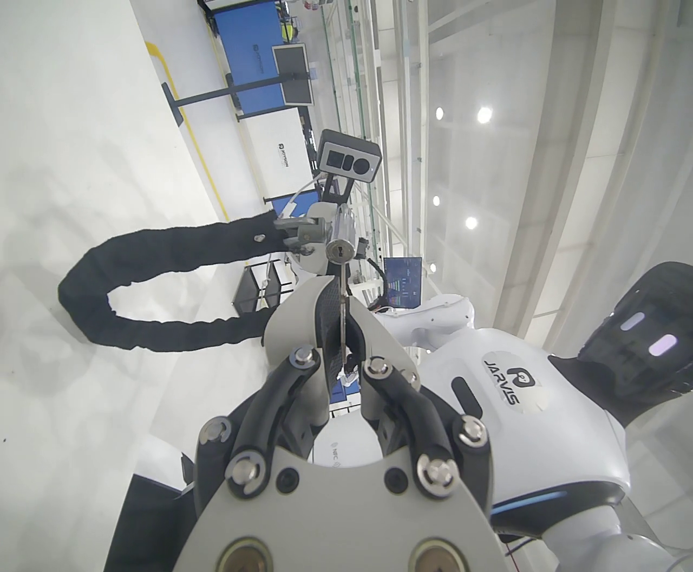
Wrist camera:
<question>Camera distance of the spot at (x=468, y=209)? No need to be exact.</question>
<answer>About 4.3 m.</answer>
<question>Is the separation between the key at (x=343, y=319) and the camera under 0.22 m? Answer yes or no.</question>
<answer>Yes.</answer>
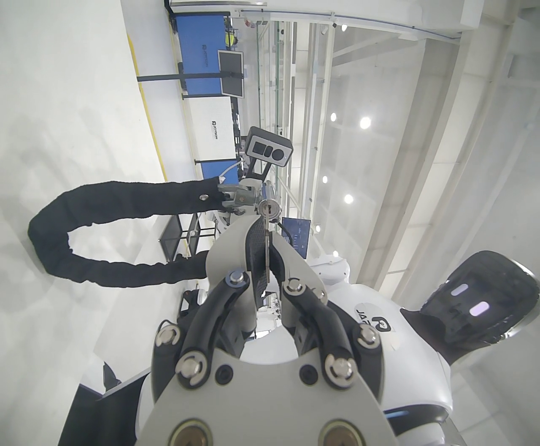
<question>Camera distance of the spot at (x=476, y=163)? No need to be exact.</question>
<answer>About 2.8 m.</answer>
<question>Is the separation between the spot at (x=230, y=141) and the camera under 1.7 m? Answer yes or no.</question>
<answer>No.</answer>
